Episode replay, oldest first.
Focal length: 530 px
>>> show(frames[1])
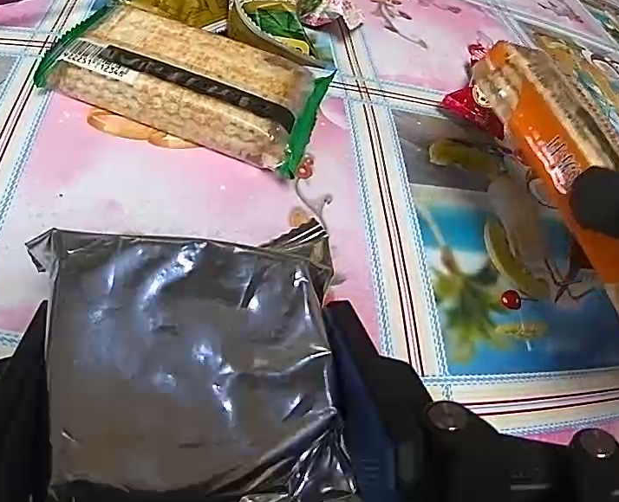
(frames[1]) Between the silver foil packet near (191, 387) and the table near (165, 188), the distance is 9.9 cm.
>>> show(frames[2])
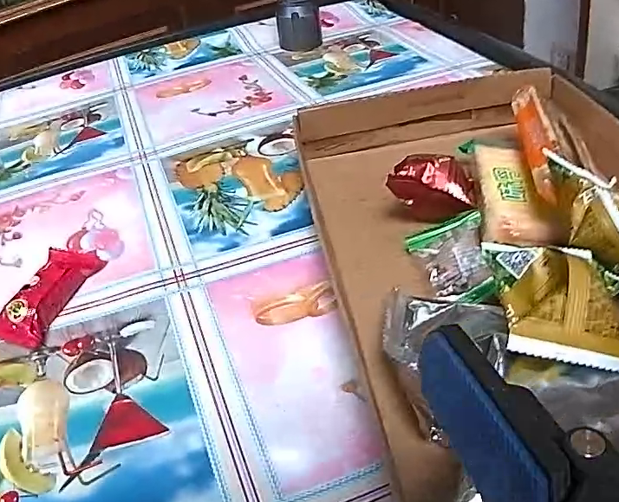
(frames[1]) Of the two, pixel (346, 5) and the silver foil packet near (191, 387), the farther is pixel (346, 5).
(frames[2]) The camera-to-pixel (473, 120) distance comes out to 36.1 cm.
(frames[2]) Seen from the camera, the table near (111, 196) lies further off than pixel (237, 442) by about 13.8 cm.
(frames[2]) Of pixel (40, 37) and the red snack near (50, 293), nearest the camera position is the red snack near (50, 293).
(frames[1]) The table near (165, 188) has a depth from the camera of 17.6 cm.
